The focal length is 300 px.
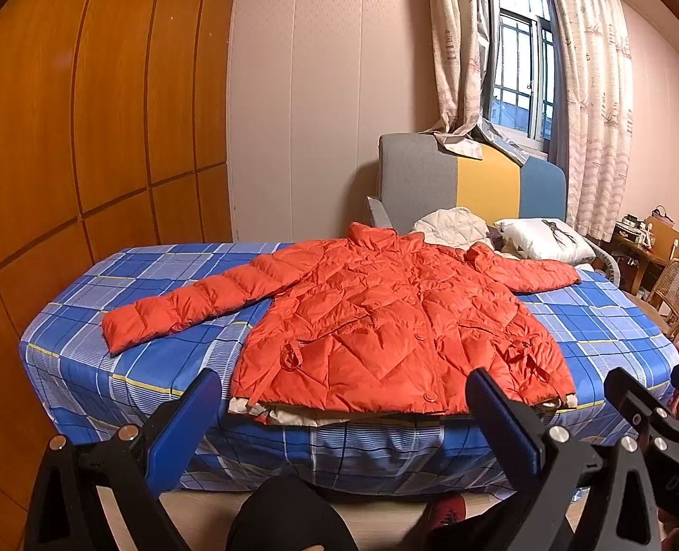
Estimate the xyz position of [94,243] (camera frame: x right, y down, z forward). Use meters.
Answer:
(-0.823, -0.120, 0.737)

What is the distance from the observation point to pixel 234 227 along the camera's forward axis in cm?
191.3

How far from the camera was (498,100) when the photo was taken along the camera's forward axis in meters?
1.560

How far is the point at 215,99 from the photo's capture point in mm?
1374

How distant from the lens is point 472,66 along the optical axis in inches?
43.64

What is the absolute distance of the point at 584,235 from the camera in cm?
148.3

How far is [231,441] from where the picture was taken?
1.152 feet

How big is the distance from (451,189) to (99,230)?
5.022ft

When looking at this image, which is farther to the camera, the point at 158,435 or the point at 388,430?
the point at 388,430

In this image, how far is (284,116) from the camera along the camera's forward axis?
156.9cm

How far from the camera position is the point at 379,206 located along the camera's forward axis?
4.351 feet

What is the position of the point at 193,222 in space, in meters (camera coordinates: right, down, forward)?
(-0.766, -0.287, 1.399)

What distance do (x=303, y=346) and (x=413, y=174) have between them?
1.210m

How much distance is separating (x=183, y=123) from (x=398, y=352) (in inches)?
55.87

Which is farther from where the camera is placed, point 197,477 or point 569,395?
point 197,477

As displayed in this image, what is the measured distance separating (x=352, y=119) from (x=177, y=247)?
123.7 centimetres

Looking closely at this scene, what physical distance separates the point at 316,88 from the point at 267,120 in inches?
14.03

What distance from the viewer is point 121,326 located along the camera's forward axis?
40.9 centimetres

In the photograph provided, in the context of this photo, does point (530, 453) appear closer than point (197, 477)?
Yes

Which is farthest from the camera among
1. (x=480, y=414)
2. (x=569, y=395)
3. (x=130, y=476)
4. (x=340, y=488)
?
(x=340, y=488)

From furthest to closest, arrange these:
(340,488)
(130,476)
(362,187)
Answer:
(362,187), (340,488), (130,476)

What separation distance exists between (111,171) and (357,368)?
1.048 meters

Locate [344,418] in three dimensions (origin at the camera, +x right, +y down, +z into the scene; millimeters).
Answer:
(6, 170, 320)
